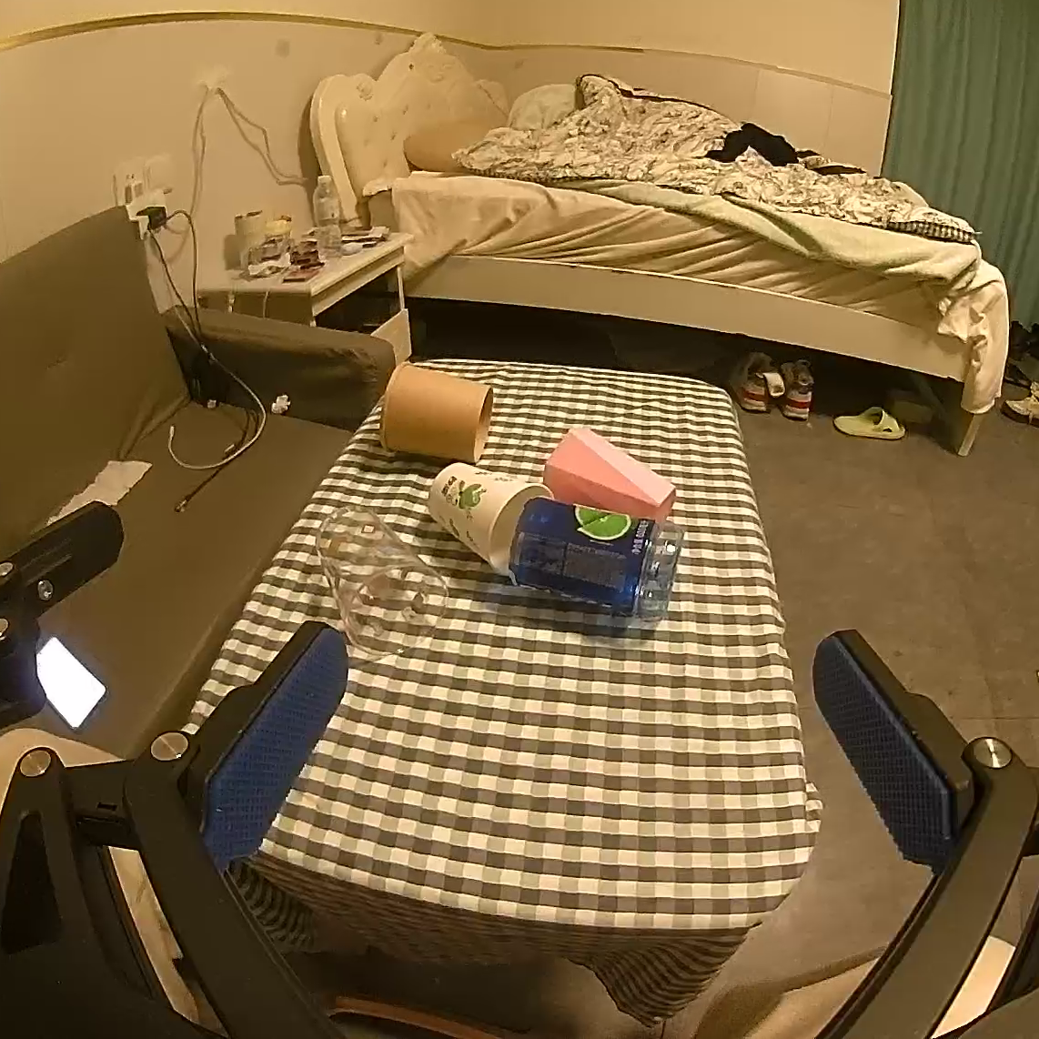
If the arm was aimed at the brown paper cup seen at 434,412 but stopped at the blue bottle seen at 616,560, on which side of its target did it miss, right or left? right
After a horizontal flip of the image, would the brown paper cup sit on the left side of the blue bottle seen at 616,560? no
